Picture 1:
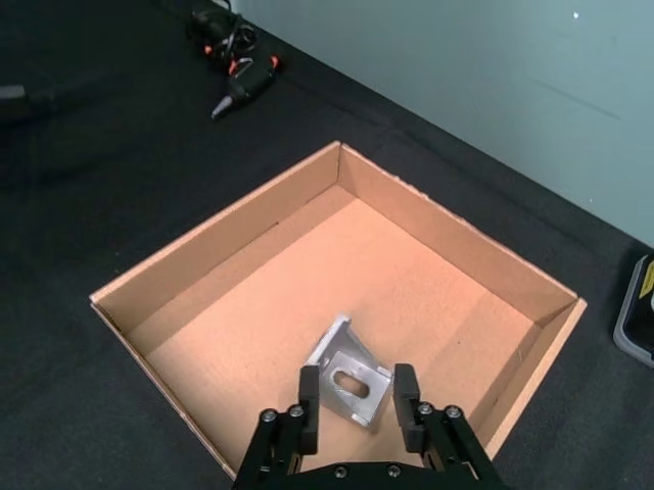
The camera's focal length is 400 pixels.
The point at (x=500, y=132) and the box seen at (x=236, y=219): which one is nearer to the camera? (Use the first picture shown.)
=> box seen at (x=236, y=219)
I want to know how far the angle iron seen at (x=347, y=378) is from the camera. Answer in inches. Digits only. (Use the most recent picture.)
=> 9
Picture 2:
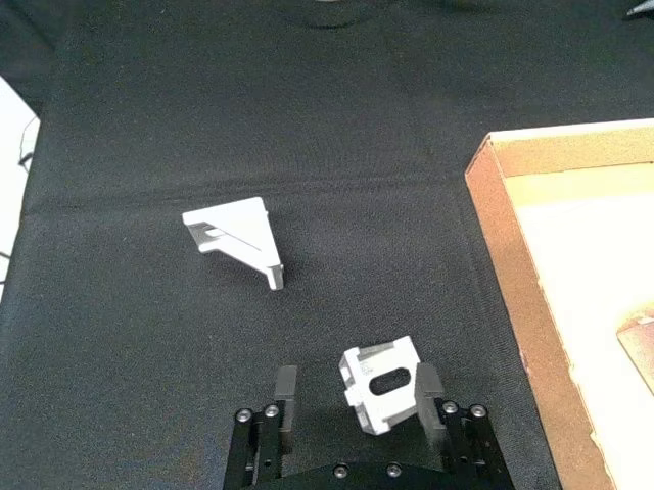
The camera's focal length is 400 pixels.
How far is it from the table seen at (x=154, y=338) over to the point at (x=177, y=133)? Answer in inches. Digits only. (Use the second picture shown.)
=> 5
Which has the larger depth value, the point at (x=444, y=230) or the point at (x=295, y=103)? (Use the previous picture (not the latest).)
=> point at (x=295, y=103)
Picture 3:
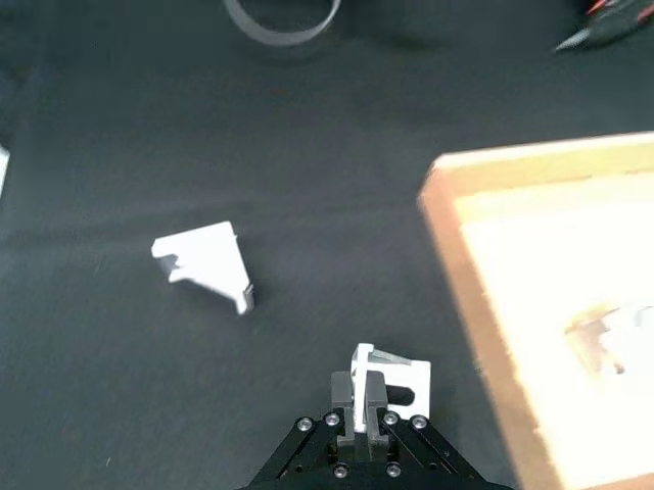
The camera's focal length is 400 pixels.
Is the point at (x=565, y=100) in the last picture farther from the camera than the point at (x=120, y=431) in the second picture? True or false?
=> True
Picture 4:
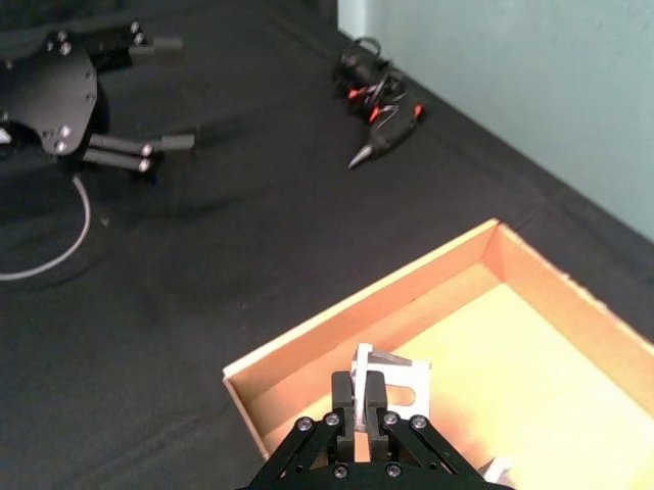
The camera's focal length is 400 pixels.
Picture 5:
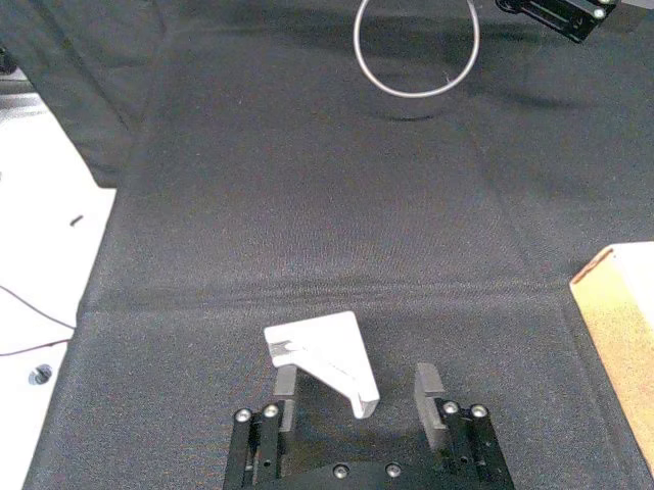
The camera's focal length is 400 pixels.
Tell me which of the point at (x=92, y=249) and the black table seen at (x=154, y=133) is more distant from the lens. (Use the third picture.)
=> black table seen at (x=154, y=133)
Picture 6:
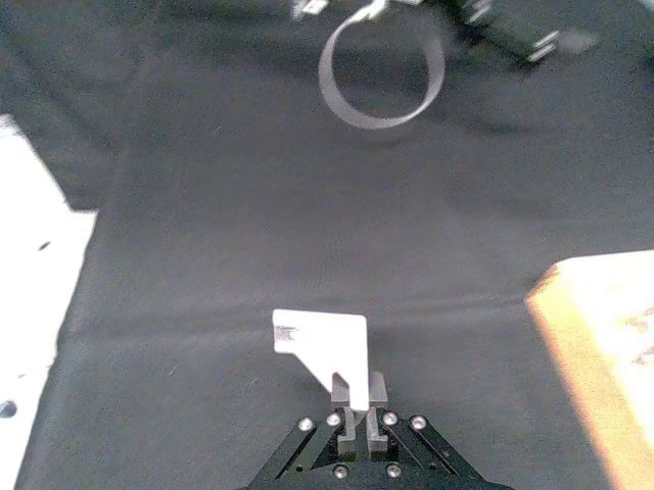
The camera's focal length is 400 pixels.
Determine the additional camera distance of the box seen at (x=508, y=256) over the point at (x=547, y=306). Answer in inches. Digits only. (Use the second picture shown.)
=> 1
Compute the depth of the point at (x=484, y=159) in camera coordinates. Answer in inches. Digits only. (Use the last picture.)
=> 12
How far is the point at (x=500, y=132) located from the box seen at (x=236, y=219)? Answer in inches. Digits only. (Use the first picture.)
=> 21
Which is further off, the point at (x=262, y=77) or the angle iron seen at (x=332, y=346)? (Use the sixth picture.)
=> point at (x=262, y=77)
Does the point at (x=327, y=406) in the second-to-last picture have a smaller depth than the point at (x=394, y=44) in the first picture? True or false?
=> True
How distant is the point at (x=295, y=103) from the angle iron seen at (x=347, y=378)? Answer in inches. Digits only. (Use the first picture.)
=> 11
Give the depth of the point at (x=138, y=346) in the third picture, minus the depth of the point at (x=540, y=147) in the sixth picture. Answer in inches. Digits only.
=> -4
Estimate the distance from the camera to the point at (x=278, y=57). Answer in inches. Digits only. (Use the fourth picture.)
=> 19
